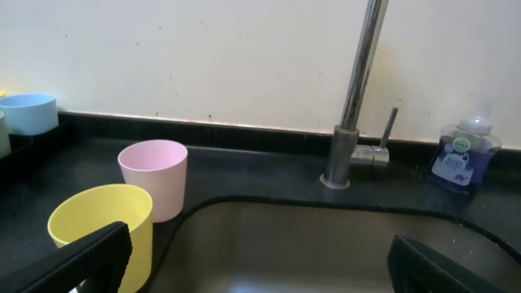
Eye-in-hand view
Q: If the soap bottle near 469,146 is dragged toward the yellow cup near 112,203, which side of the soap bottle near 469,146 leads, right or left?
A: left
Q: If the robot turns its camera a little to the left, does the soap bottle near 469,146 move toward the middle of the view?
A: no
Q: Suppose the picture is drawn on a screen starting at its top row. Which shows up first, the soap bottle near 469,146 or the yellow cup near 112,203?
A: the soap bottle
Q: If you pan a magnifier upward starting at the photo's bottom edge, which of the pink cup near 152,159 or the yellow cup near 112,203 does it pass over first?
A: the yellow cup
